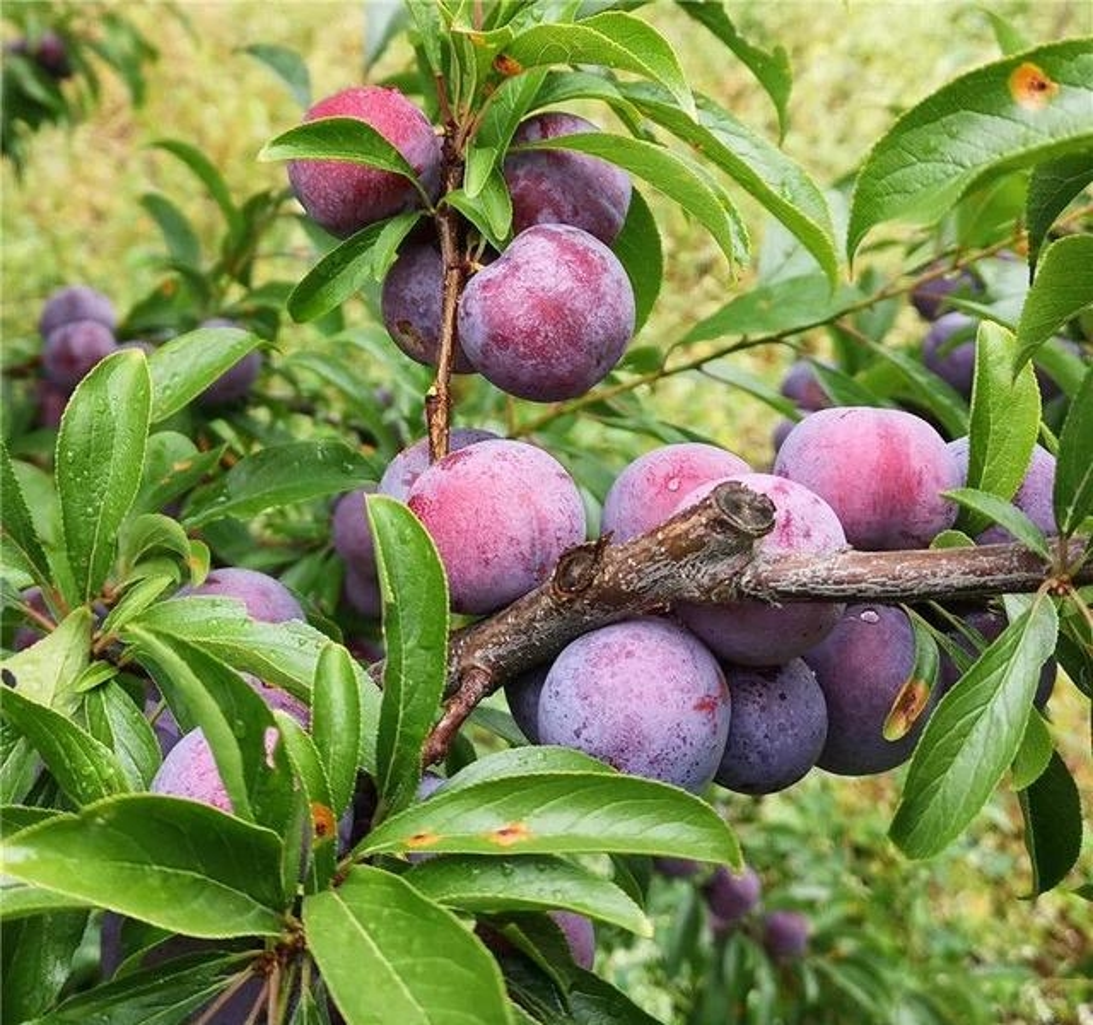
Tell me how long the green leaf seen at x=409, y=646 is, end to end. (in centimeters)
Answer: 6.9
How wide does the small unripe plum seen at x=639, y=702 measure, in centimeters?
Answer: 4.4
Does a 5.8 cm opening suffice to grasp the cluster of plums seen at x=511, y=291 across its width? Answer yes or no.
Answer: no
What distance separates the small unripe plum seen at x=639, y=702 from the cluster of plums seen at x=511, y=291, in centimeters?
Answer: 11.7
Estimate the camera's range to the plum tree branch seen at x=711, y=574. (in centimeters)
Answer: 44.6
